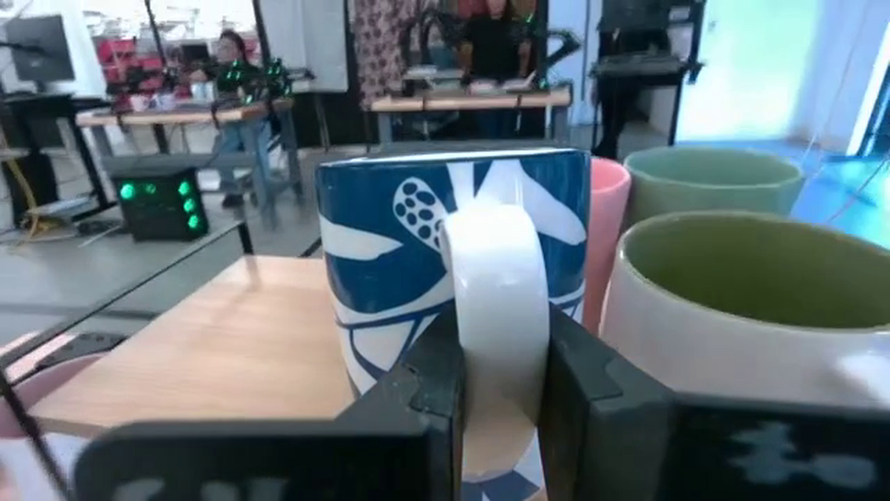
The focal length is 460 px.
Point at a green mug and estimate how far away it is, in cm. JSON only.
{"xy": [725, 167], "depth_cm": 26.3}
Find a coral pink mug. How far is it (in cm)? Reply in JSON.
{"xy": [609, 178], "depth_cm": 24.9}
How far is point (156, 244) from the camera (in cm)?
285.1
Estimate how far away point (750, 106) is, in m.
3.961
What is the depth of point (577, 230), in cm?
11.6
